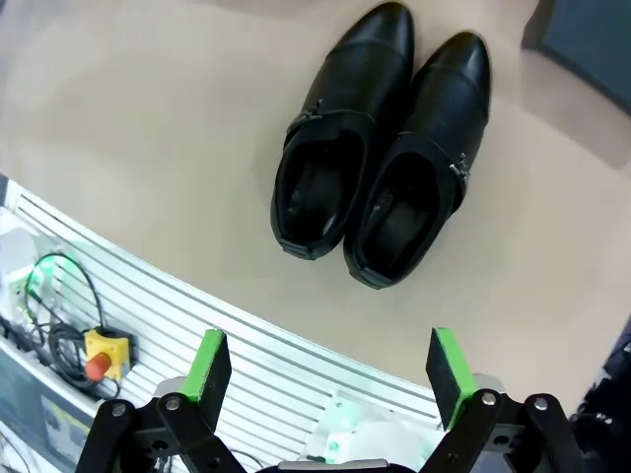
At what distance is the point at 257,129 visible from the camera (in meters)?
0.366

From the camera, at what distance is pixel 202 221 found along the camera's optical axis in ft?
1.272

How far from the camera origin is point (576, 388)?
1.164 ft

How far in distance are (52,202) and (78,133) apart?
0.109 metres

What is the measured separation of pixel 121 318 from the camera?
1.924ft

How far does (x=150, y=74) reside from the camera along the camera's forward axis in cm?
37.3

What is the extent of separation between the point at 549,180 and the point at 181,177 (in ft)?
1.354

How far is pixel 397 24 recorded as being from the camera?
0.294m

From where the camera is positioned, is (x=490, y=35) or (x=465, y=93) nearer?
(x=465, y=93)

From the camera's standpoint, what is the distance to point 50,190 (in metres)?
0.416

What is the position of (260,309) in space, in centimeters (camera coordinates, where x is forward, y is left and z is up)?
(39.2, 6.3, -7.5)

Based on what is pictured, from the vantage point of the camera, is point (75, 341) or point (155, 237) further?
point (75, 341)

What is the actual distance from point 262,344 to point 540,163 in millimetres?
468

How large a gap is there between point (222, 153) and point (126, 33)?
0.233 m

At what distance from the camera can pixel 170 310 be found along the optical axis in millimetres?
567

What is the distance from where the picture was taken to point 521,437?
83 mm

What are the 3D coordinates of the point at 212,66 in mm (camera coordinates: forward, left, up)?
(363, 119, 202)

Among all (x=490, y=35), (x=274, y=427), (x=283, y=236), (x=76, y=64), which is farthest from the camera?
(x=274, y=427)

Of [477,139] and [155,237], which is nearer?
[477,139]

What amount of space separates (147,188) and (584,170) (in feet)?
1.680

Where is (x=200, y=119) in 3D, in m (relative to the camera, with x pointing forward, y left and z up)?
(0.373, 0.131, 0.139)

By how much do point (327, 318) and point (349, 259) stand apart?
0.120 m

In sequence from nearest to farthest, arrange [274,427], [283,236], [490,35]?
[283,236] < [490,35] < [274,427]
